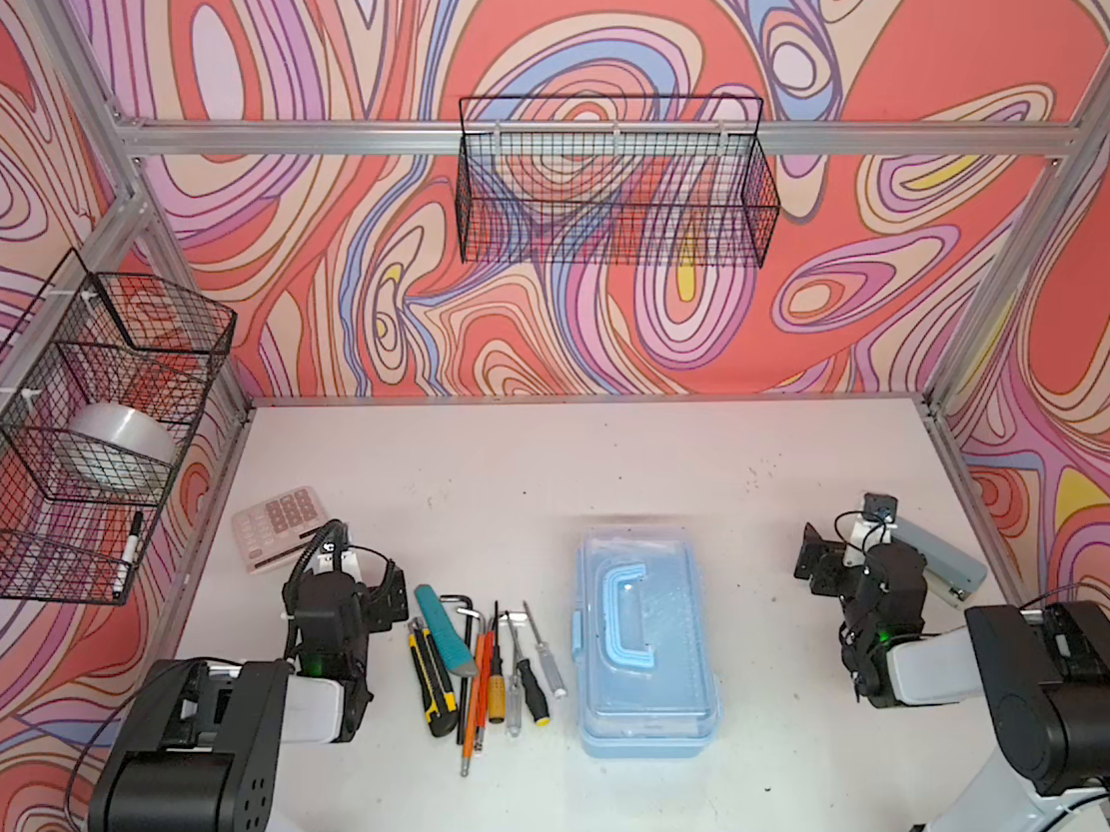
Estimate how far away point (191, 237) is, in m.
1.033
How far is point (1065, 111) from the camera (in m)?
0.918
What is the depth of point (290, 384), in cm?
124.9
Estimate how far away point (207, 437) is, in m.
1.183
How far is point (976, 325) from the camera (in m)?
1.149
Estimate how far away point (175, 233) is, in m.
1.028
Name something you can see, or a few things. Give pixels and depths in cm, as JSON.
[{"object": "white tape roll", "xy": [126, 453], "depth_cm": 71.3}]
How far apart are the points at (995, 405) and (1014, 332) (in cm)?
11.4
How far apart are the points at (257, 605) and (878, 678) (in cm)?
77.0
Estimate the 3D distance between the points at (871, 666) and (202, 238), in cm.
102.1
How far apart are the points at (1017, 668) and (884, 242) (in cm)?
74.4
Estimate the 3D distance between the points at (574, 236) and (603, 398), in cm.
30.2
